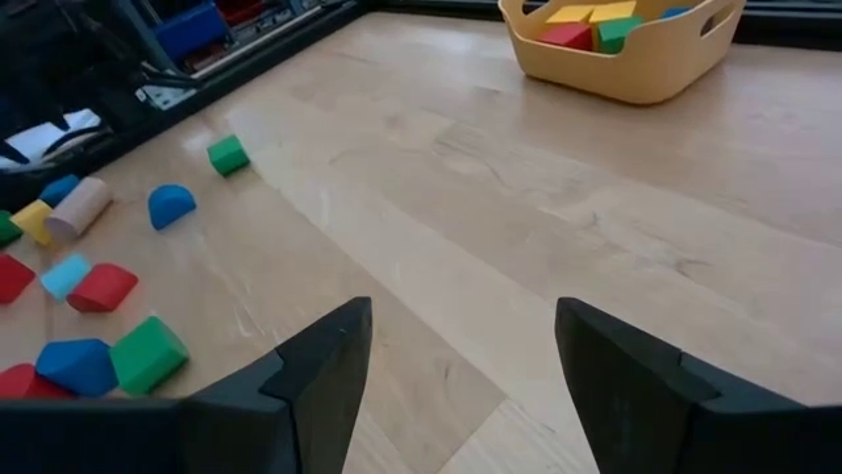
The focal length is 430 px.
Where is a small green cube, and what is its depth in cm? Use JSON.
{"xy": [229, 158], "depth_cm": 39.0}
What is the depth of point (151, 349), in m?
0.231
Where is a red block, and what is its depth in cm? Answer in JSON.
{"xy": [98, 295], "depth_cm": 29.7}
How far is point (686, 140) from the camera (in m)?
0.250
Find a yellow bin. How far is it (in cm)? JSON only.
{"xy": [667, 54], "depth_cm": 25.2}
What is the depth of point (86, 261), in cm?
36.8
